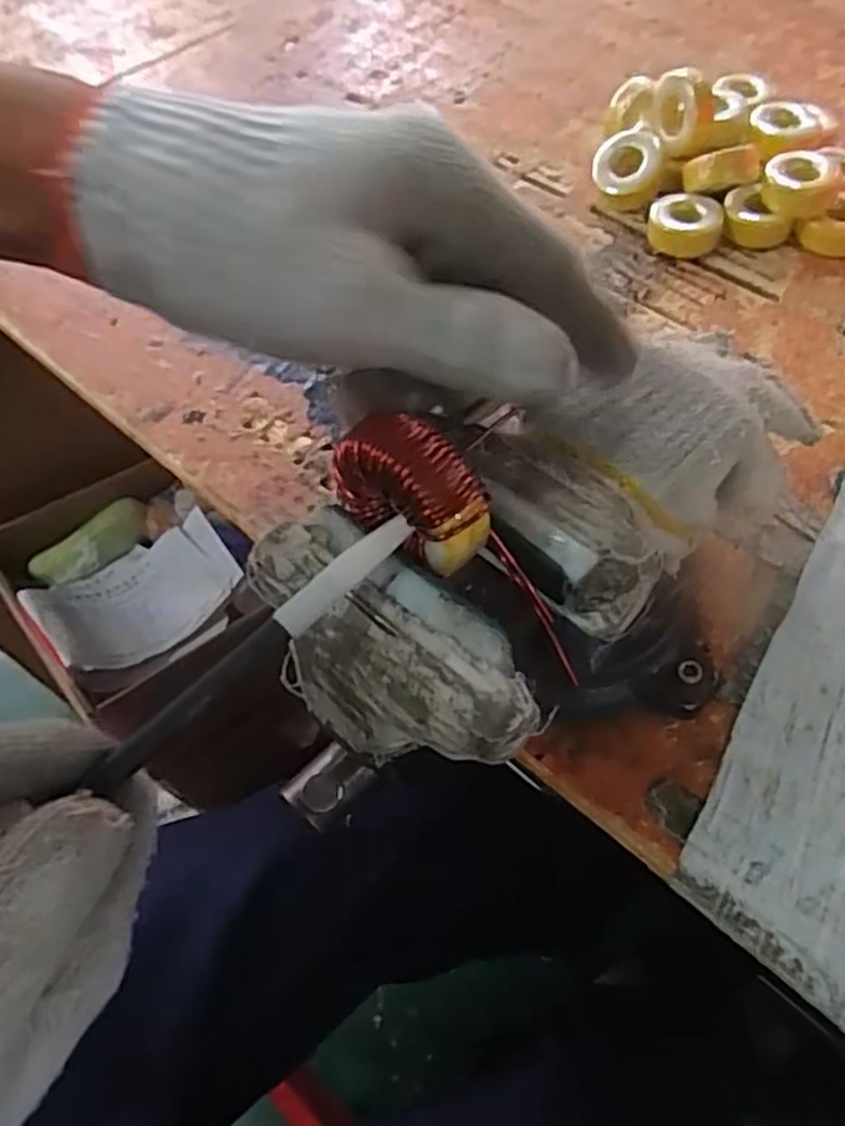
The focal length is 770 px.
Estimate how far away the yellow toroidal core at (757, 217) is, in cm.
51.9
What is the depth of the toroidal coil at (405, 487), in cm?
22.9
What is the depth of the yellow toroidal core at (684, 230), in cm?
51.9
